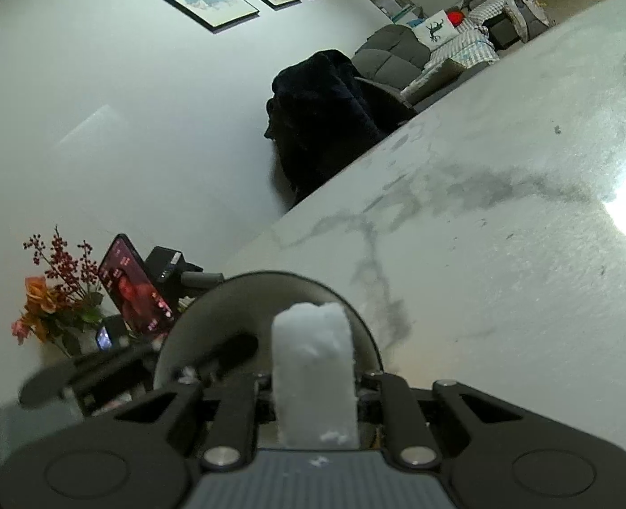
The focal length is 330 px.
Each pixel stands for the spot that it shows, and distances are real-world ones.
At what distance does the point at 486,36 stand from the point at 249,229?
2.532 metres

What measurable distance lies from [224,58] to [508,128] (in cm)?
149.5

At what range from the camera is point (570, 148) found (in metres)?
0.156

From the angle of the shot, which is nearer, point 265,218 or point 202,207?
point 202,207

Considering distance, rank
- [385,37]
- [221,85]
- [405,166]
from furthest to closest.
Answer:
[385,37] > [221,85] > [405,166]

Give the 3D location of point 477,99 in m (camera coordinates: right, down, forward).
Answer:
(0.173, -0.170, 0.300)

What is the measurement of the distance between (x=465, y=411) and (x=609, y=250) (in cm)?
11.1

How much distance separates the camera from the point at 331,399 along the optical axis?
70 mm

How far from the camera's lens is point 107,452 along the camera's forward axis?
0.048 m

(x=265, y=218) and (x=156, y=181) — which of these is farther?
(x=265, y=218)

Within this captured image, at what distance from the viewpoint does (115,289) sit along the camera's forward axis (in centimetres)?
36.2

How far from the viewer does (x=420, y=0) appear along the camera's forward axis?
3.204m

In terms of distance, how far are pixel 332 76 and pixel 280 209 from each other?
51.7 cm

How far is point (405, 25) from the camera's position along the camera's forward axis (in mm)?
2882

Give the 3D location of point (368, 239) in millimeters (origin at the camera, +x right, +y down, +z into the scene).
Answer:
(50, -13, 300)

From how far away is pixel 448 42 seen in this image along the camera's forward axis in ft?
7.105

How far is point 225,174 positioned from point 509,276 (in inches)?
43.40

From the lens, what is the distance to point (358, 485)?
0.150 feet

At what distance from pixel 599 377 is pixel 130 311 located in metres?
0.427

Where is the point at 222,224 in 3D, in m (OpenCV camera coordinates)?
(-0.293, -0.099, 1.057)

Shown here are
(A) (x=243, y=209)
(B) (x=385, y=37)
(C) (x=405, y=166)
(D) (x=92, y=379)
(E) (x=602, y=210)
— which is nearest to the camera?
(E) (x=602, y=210)

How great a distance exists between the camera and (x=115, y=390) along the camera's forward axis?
165 mm

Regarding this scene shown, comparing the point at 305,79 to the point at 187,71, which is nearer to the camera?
the point at 305,79
